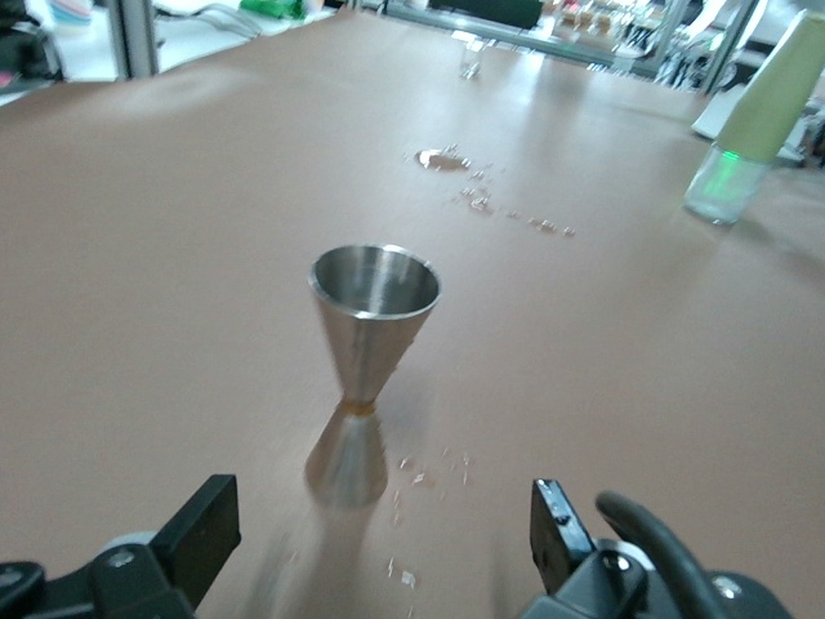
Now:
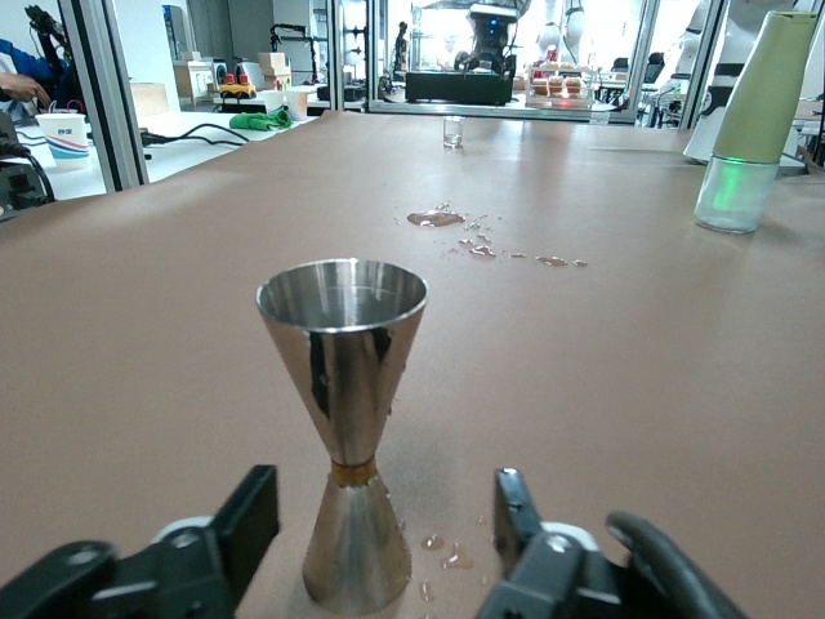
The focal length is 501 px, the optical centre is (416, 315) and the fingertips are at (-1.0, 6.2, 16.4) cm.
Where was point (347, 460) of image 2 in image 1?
[355, 400]
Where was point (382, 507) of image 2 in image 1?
[374, 436]
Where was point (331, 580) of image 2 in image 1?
[326, 481]
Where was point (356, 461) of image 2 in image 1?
[362, 401]
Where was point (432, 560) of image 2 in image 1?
[404, 476]
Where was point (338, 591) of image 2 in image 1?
[330, 489]
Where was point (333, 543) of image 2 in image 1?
[331, 456]
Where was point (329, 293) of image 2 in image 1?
[363, 270]
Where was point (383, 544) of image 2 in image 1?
[370, 463]
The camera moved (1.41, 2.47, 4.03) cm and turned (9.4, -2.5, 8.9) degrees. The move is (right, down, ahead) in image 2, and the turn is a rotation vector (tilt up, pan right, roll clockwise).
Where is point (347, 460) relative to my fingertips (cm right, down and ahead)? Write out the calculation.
Same point in image 1: (355, 400)
Lens distortion: small
Without the rotation = (355, 400) rotated by (-9.4, 2.5, -8.9) degrees = (396, 494)
Parallax in x = 396 - 347 = 49 px
Pixels from centre = 396 - 416 = -20 px
Depth = (focal length * move right - pixels from centre * move ahead) / parallax = (501 * 1.41 - (-20) * 4.03) / 49 = (706.41 - (-80.6)) / 49 = 787.01 / 49 = 16.1 cm
Right of the camera = (x - centre x) * depth / focal length = (347 - 416) * 16.1 / 501 = -2.2 cm
Down from the camera = (y - centre y) * depth / focal length = (460 - 315) * 16.1 / 501 = 4.7 cm
Offset = (right, down, depth) - fingertips = (-2.2, 4.7, 16.1) - (-1.0, 6.2, 16.4) = (-1.2, -1.5, -0.3) cm
Between the fingers? maybe
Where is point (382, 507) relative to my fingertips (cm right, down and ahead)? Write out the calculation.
Same point in image 1: (374, 436)
Lens distortion: small
Without the rotation = (374, 436) rotated by (-9.4, 2.5, -8.9) degrees = (421, 531)
Parallax in x = 421 - 382 = 39 px
Pixels from centre = 421 - 416 = 5 px
Depth = (focal length * move right - pixels from centre * move ahead) / parallax = (501 * 1.41 - 5 * 4.03) / 39 = (706.41 - 20.15) / 39 = 686.26 / 39 = 17.6 cm
Right of the camera = (x - centre x) * depth / focal length = (382 - 416) * 17.6 / 501 = -1.2 cm
Down from the camera = (y - centre y) * depth / focal length = (507 - 315) * 17.6 / 501 = 6.7 cm
Offset = (right, down, depth) - fingertips = (-1.2, 6.7, 17.6) - (-1.0, 6.2, 16.4) = (-0.2, 0.5, 1.2) cm
Between the fingers? maybe
